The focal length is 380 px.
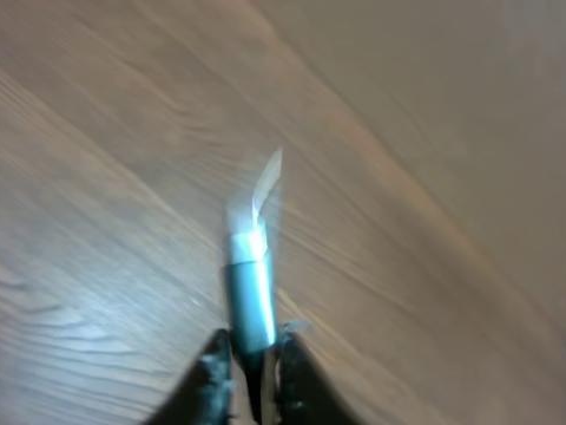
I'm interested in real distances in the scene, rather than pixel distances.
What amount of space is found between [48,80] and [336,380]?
1.765 ft

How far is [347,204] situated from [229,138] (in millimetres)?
234

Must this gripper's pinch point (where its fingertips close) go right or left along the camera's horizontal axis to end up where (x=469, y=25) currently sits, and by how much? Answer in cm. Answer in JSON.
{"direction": "right", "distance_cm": 26.5}

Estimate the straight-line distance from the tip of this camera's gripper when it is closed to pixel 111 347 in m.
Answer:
0.363

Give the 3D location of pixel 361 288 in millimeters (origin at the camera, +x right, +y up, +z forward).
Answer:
(125, -123, 627)

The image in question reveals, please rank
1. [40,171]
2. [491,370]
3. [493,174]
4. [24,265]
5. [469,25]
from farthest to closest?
[491,370]
[493,174]
[469,25]
[40,171]
[24,265]

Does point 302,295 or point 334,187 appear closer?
point 302,295

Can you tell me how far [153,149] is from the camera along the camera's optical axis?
47.2cm

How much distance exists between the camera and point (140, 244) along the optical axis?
0.436 metres

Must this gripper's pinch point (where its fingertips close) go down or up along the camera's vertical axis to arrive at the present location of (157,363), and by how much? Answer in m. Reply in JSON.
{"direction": "down", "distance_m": 0.133}

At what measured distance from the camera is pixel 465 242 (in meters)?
0.841

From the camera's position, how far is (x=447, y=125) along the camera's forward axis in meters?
0.677

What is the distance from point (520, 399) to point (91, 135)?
0.952 metres

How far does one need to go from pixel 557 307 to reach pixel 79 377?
1.020m

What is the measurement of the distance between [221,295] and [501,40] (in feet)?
1.688

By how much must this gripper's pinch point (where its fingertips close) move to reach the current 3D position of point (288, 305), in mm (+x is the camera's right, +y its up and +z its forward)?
(13, -95, 442)

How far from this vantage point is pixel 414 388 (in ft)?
2.120

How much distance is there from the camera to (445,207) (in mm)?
823

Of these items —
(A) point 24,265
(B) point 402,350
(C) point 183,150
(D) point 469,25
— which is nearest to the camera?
(A) point 24,265

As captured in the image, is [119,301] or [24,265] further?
[119,301]

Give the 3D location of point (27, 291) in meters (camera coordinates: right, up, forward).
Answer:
(-0.251, -0.077, 0.360)

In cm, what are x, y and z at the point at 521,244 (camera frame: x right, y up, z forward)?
(49.7, -6.8, 82.4)

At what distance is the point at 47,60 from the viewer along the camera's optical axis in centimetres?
42.0

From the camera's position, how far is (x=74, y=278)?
0.387 meters

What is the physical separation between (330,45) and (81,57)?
15.38 inches

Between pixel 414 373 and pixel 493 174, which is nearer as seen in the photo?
pixel 414 373

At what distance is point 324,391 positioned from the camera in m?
0.065
